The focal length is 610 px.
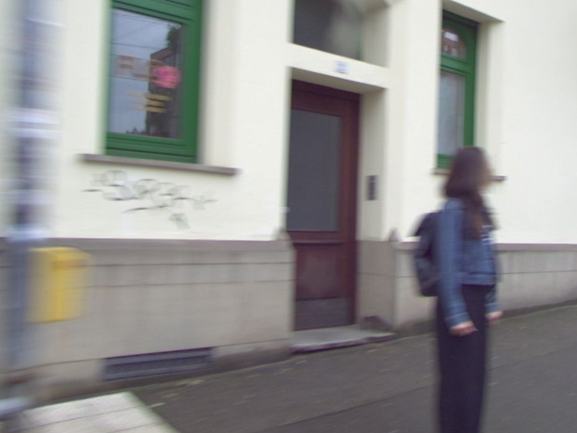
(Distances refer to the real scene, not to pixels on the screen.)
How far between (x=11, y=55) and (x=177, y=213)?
1.46 m

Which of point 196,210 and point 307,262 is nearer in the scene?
point 196,210

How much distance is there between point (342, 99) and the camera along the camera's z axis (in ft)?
19.9

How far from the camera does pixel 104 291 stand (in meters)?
4.21

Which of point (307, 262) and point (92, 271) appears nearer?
point (92, 271)

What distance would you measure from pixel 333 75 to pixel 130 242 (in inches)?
94.9

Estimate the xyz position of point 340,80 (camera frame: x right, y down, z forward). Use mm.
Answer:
(498, -1244, 5783)

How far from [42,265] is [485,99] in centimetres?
504

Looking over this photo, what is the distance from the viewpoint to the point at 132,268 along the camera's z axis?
4310 millimetres

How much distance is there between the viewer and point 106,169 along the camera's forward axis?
4.28m

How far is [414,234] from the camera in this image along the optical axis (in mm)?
3321

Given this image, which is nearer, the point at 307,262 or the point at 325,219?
the point at 307,262

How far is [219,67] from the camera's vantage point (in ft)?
16.0

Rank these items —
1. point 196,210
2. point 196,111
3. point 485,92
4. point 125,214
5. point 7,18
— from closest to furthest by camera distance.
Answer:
point 7,18 → point 125,214 → point 196,210 → point 196,111 → point 485,92

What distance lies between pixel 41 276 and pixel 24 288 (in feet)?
0.40

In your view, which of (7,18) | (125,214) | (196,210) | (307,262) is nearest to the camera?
(7,18)

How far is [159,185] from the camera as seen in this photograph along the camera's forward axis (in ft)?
14.8

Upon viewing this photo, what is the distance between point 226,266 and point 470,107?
12.2ft

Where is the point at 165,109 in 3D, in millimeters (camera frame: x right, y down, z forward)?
(-952, -806, 4840)

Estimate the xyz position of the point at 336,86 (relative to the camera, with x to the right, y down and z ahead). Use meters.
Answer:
(0.48, -1.23, 6.00)

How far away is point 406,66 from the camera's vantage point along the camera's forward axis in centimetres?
595

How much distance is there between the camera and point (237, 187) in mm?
4870

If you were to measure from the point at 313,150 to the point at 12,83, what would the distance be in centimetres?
388
